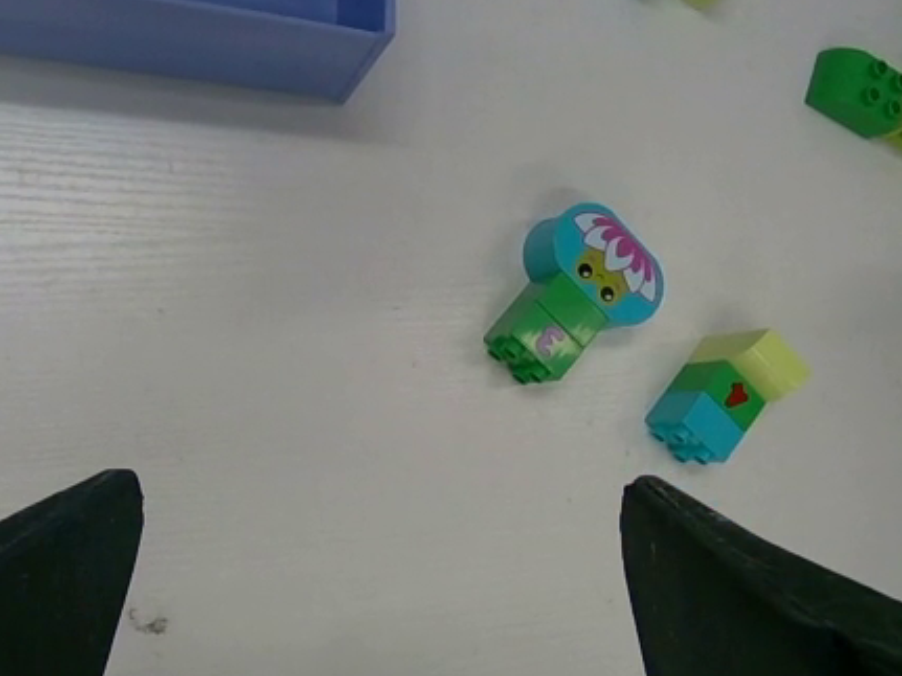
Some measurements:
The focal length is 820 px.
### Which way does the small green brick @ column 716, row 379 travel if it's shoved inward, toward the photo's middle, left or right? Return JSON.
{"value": "left"}

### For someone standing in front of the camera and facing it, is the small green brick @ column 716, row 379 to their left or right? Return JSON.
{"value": "left"}

